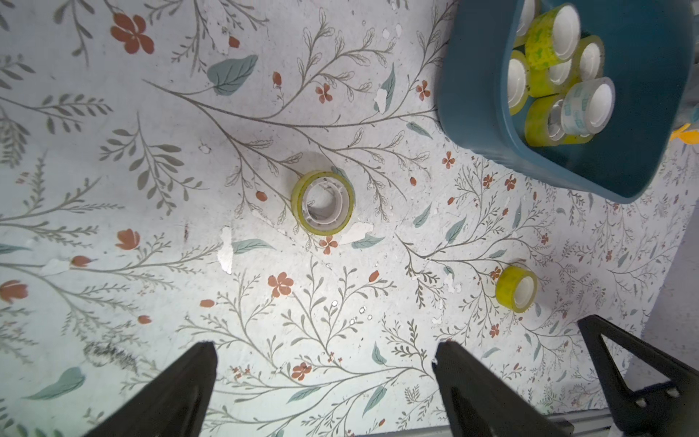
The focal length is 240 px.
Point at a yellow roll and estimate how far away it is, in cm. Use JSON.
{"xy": [518, 283], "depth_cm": 26.9}
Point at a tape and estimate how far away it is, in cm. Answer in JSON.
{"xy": [324, 193], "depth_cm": 18.6}
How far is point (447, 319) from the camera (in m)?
0.26
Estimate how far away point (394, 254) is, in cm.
22.1
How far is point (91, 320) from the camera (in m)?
0.15
